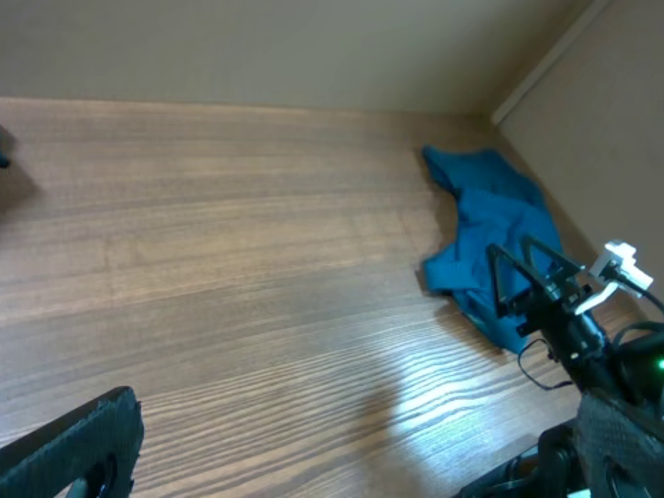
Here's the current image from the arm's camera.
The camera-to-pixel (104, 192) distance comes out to 64.9 cm.
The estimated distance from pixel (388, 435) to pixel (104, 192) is 50.9 cm.
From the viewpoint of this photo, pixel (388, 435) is 56.9 cm away.
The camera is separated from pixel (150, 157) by 71.3 cm.
